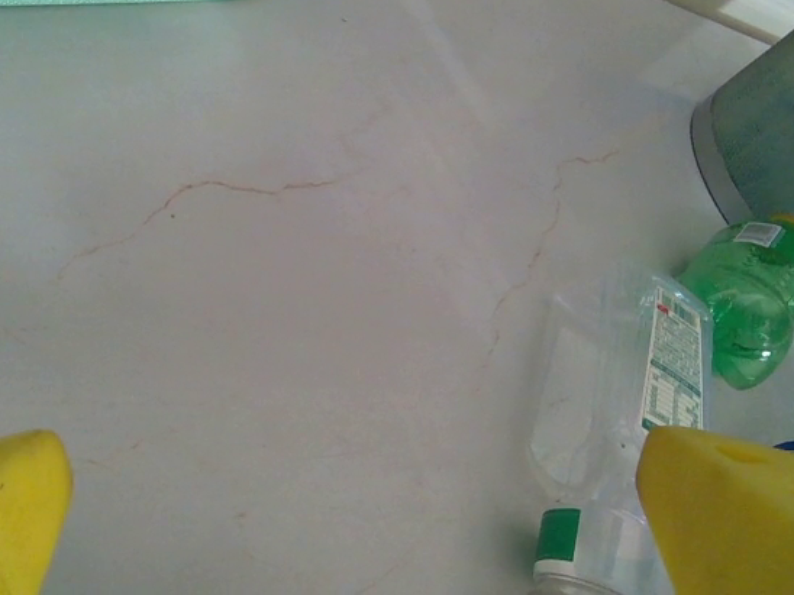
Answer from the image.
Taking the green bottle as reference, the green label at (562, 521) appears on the left side in the photo.
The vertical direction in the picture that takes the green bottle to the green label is down.
